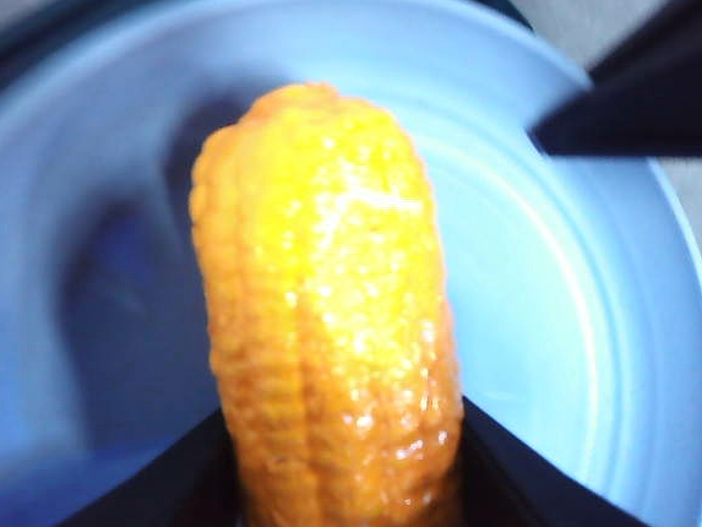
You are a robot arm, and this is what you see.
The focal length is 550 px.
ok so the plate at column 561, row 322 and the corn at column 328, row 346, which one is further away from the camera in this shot the plate
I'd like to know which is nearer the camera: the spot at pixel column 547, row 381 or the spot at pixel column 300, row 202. the spot at pixel column 300, row 202
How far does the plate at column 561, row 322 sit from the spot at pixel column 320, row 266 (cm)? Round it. 12 centimetres
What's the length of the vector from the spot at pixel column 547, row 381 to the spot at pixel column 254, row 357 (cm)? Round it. 12 centimetres
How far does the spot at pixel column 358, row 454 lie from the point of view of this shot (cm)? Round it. 9 centimetres
